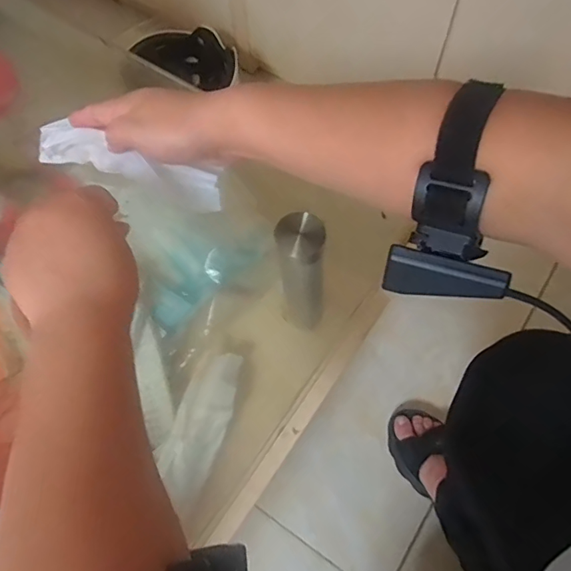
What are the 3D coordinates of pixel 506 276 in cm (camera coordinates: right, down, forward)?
(12.3, -0.5, 26.3)

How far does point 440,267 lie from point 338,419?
1.833 ft

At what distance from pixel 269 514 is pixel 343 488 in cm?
12.3

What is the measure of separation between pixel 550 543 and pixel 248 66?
1070mm

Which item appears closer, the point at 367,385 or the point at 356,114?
the point at 356,114

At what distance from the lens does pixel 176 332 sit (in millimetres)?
487

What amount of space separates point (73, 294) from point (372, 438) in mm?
633

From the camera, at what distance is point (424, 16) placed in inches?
29.38

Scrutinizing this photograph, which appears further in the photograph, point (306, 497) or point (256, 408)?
point (306, 497)

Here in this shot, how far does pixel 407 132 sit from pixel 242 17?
0.876 m

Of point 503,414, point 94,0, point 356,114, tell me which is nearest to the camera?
point 356,114

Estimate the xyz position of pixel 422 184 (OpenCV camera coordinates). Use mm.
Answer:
(72, -53, 249)

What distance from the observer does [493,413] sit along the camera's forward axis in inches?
17.54

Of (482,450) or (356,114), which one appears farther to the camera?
(482,450)

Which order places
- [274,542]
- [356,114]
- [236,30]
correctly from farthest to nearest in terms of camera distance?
[236,30] > [274,542] > [356,114]

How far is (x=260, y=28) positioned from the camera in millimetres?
964

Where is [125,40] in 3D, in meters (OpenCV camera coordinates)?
(-0.359, -0.549, 1.078)

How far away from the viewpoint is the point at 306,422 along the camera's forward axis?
1.584 feet

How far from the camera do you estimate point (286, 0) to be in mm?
861

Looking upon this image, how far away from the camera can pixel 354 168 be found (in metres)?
0.279

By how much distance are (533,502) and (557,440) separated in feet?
0.200

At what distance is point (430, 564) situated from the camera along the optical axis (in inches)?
27.81

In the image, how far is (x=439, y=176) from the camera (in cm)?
24.4
